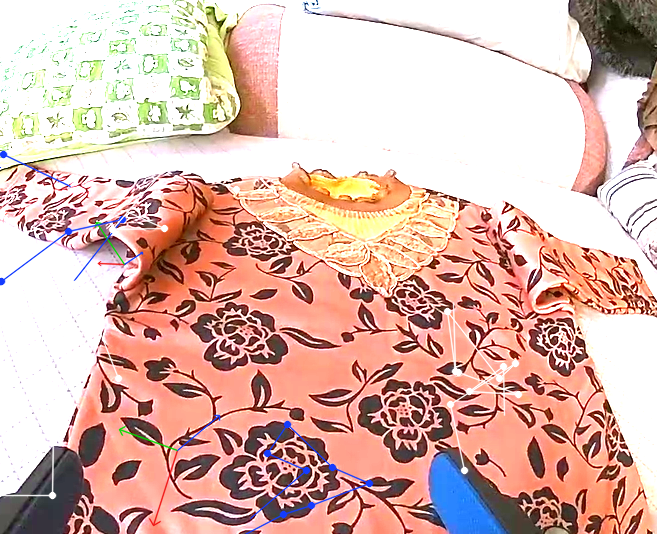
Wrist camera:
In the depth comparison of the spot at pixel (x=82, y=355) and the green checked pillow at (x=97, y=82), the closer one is the spot at pixel (x=82, y=355).
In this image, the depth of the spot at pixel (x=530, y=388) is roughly 0.33 metres.
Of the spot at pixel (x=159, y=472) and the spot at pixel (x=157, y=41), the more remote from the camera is the spot at pixel (x=157, y=41).
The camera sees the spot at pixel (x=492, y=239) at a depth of 0.51 metres.
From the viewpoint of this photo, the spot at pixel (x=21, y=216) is 0.42 metres away.
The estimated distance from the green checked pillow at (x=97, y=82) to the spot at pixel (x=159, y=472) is 0.55 metres.
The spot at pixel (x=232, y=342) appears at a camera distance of 0.32 metres.
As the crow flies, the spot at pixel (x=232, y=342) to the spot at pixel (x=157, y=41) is 0.49 metres.
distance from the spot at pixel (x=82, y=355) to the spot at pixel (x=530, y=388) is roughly 0.40 metres
